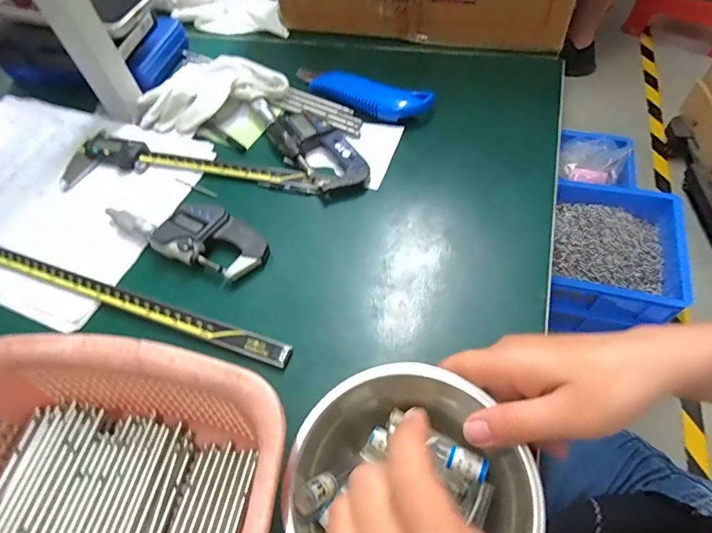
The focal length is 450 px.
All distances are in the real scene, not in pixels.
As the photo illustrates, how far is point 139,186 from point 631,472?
543mm

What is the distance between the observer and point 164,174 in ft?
1.43

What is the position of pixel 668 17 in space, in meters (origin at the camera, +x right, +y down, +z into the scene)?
(1.054, -0.842, 1.518)

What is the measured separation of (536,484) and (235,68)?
44.2cm

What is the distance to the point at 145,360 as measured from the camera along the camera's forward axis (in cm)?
25.9

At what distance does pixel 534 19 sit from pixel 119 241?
0.46m

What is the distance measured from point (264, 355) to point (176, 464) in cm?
8.8

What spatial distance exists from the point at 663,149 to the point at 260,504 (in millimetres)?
1508

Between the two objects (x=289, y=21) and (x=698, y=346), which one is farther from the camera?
(x=289, y=21)

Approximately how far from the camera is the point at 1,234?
41.0cm

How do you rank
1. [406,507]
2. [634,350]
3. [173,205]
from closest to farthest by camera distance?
[406,507]
[634,350]
[173,205]

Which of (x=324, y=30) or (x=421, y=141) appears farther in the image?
(x=324, y=30)

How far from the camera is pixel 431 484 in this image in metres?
0.18

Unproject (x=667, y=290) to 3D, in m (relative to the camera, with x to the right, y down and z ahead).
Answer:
(0.633, 0.049, 0.914)

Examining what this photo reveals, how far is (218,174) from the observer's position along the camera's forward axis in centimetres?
43.0

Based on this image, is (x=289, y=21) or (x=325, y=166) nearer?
(x=325, y=166)

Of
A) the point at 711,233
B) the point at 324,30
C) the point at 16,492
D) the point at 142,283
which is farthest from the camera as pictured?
the point at 711,233

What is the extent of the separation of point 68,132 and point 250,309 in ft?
1.02

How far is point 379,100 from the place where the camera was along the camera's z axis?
438mm

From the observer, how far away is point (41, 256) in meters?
0.39

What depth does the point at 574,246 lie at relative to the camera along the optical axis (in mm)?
998

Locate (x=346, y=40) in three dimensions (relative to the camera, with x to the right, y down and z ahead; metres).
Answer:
(-0.011, -0.270, 0.535)

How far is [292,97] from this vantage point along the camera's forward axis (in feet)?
1.56
